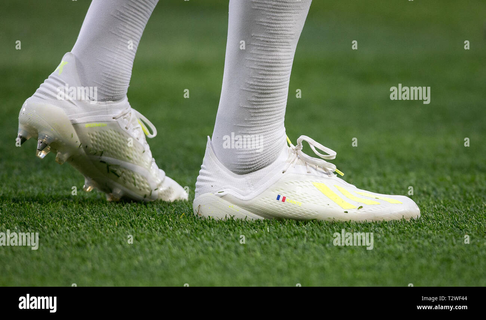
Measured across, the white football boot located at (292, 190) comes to 4 inches.
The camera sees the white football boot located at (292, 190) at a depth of 38 inches.
